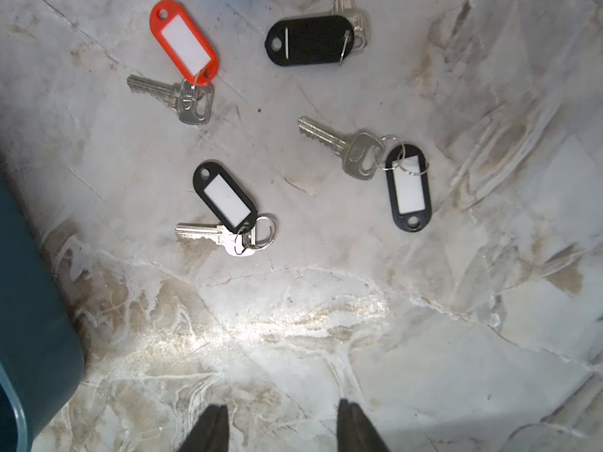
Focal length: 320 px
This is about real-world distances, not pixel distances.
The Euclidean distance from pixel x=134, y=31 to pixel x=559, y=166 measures 0.255 m.
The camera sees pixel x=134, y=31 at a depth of 0.188 m.
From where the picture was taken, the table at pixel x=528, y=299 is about 0.206 m away.
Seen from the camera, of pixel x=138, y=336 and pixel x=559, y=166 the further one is pixel x=138, y=336.
